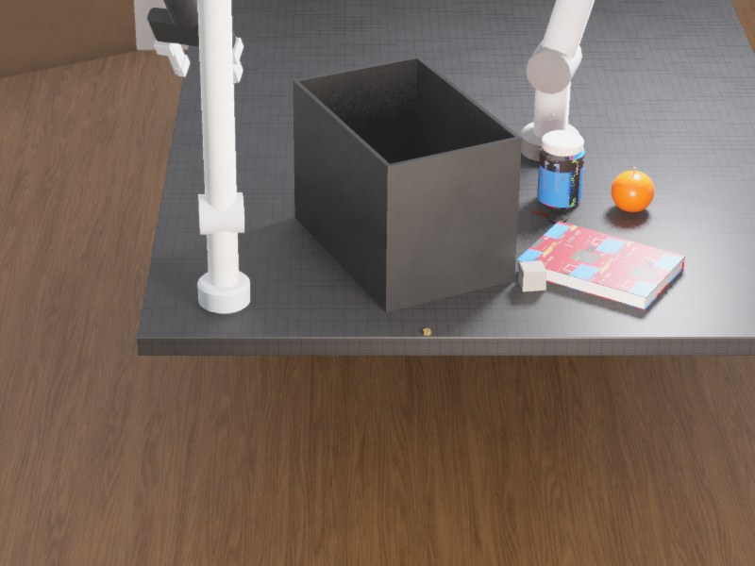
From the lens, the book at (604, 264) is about 2.70 m away.
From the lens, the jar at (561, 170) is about 2.85 m away.
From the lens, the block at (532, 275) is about 2.67 m away.
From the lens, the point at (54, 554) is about 3.23 m away.
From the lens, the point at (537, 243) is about 2.75 m away.
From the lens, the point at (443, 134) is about 2.79 m away.
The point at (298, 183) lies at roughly 2.82 m from the camera.
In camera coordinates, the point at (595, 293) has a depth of 2.67 m.
